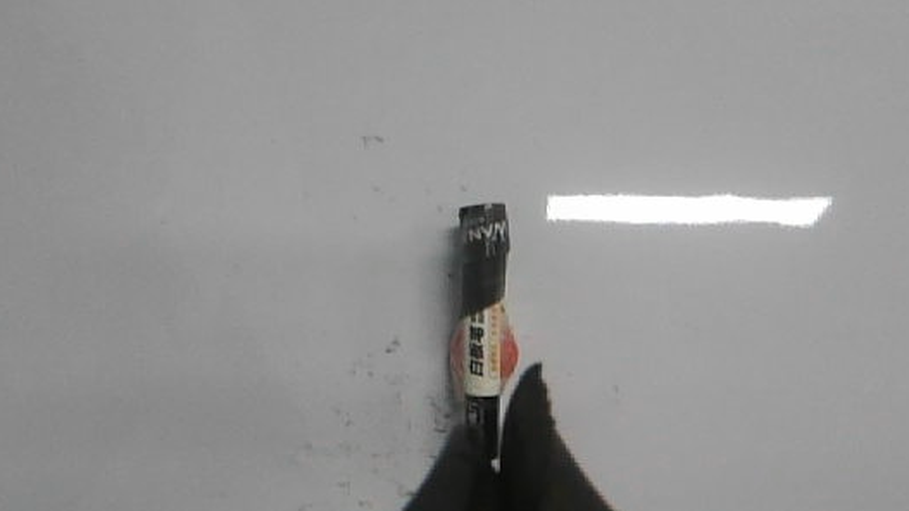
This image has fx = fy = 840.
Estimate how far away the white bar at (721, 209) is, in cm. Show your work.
True size ≈ 12.1 cm
Endpoints: (547, 208), (823, 211)
Apparent size = √((823 - 547)² + (211 - 208)²) = 276 px
Distance = focal length × true size / apparent size = 840 × 12.1 / 276 = 36.8 cm
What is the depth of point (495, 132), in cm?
36.8
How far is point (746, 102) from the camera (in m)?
0.368
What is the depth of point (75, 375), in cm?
37.4
